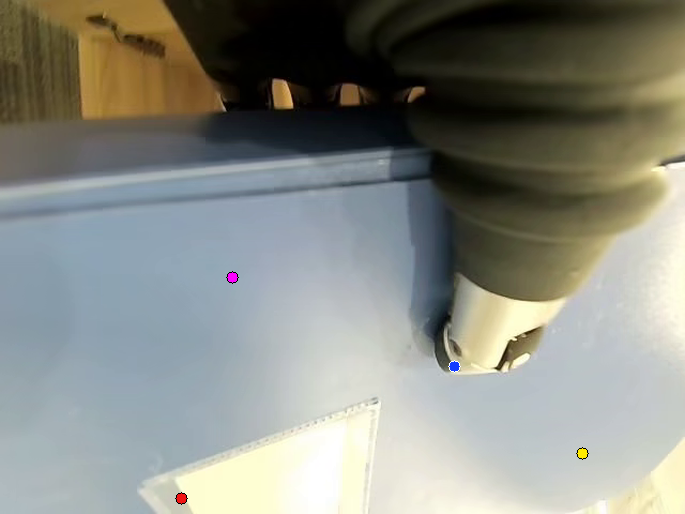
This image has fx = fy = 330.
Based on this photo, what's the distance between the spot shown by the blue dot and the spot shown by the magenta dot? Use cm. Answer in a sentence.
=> The Euclidean distance from the spot shown by the blue dot to the spot shown by the magenta dot measures 6.7 cm.
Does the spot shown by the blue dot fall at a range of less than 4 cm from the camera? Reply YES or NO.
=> NO
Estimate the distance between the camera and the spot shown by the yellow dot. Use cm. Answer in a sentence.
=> The depth at the spot shown by the yellow dot is 16.1 cm.
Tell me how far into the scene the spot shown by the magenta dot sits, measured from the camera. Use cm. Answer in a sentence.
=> In camera coordinates, the spot shown by the magenta dot has a depth of 7.0 cm.
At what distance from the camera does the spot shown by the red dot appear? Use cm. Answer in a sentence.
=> The spot shown by the red dot appears at a camera distance of 10.4 cm.
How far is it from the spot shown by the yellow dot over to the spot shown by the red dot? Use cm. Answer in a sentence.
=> Measured point to point, the spot shown by the yellow dot and the spot shown by the red dot are 17.4 cm apart.
